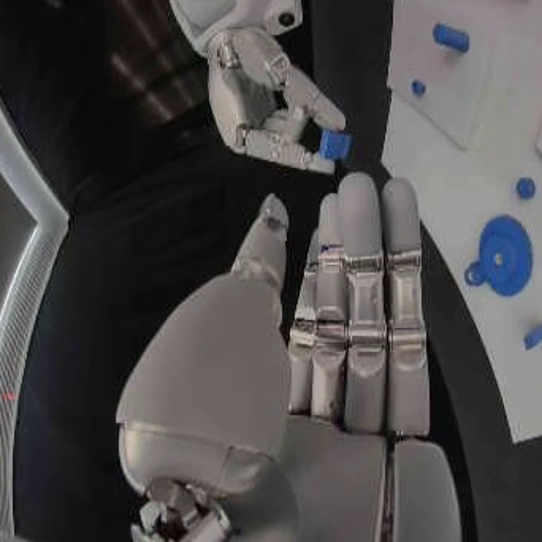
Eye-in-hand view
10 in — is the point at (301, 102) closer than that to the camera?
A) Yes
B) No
A) Yes
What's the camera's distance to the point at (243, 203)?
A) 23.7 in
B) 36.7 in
B) 36.7 in
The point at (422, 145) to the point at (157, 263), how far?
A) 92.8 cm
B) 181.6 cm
A) 92.8 cm
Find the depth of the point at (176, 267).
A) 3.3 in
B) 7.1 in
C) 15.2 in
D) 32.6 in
D) 32.6 in
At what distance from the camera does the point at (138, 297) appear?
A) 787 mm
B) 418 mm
A) 787 mm
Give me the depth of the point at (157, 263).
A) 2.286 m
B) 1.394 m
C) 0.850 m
C) 0.850 m
